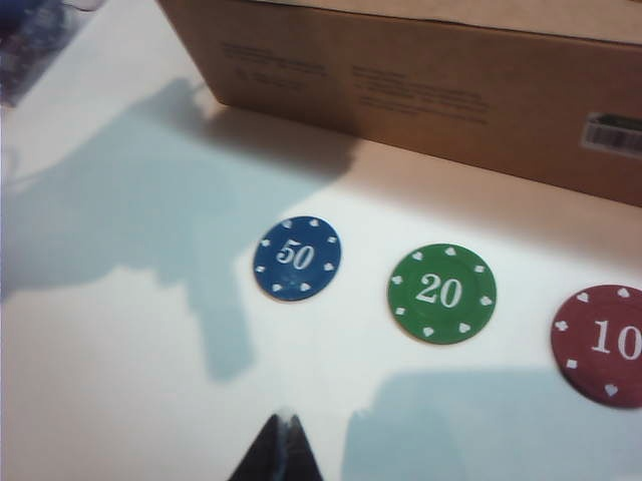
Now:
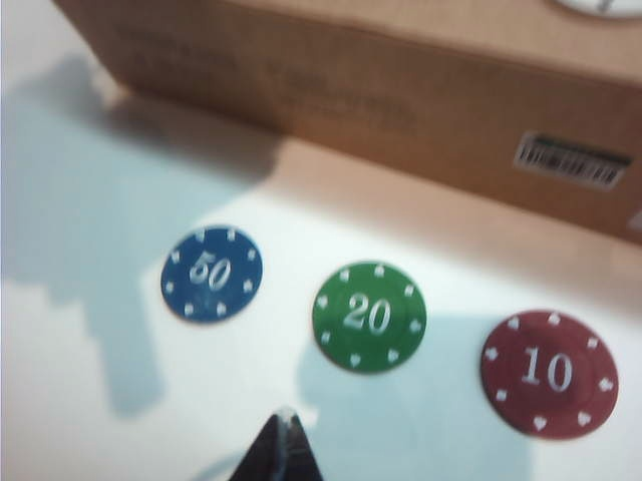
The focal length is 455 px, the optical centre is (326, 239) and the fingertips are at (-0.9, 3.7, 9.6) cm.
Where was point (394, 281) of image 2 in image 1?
[464, 261]
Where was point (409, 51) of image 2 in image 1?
[483, 41]
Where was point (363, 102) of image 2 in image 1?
[437, 97]
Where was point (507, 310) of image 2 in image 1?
[576, 286]
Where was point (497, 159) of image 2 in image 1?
[564, 143]
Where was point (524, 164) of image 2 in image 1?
[590, 146]
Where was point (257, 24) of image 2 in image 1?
[347, 29]
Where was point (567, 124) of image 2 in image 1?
[629, 101]
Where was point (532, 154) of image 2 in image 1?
[597, 135]
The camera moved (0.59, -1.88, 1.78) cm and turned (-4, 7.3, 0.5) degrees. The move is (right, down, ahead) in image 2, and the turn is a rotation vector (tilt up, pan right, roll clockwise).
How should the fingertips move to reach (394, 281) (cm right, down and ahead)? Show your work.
In image 1: (464, 261)
Lens distortion: small
Corrected for the turn = (464, 261) rotated by (4, -7.3, -0.5) degrees = (403, 228)
Shift in y = 228 - 281 = -53 px
Pixels from centre = 228 - 239 = -11 px
Depth = (focal length · move down - pixels from centre · move ahead) / shift = (455 · (-1.88) - (-11) · 1.78) / (-53) = (-855.4 - (-19.58)) / (-53) = -835.82 / (-53) = 15.8 cm
Right of the camera = (x - centre x) · depth / focal length = (394 - 326) · 15.8 / 455 = 2.4 cm
Down from the camera = (y - centre y) · depth / focal length = (281 - 239) · 15.8 / 455 = 1.5 cm
Offset = (right, down, depth) - fingertips = (2.4, 1.5, 15.8) - (-0.9, 3.7, 9.6) = (3.3, -2.2, 6.2) cm
Between the fingers? no
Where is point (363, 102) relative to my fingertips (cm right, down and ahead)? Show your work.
In image 1: (437, 97)
Lens distortion: small
Corrected for the turn = (437, 97) rotated by (4, -7.3, -0.5) degrees = (378, 64)
Shift in y = 64 - 102 = -38 px
Pixels from centre = 64 - 239 = -175 px
Depth = (focal length · move down - pixels from centre · move ahead) / shift = (455 · (-1.88) - (-175) · 1.78) / (-38) = (-855.4 - (-311.5)) / (-38) = -543.9 / (-38) = 14.3 cm
Right of the camera = (x - centre x) · depth / focal length = (363 - 326) · 14.3 / 455 = 1.2 cm
Down from the camera = (y - centre y) · depth / focal length = (102 - 239) · 14.3 / 455 = -4.3 cm
Offset = (right, down, depth) - fingertips = (1.2, -4.3, 14.3) - (-0.9, 3.7, 9.6) = (2.1, -8.0, 4.7) cm
Between the fingers? no
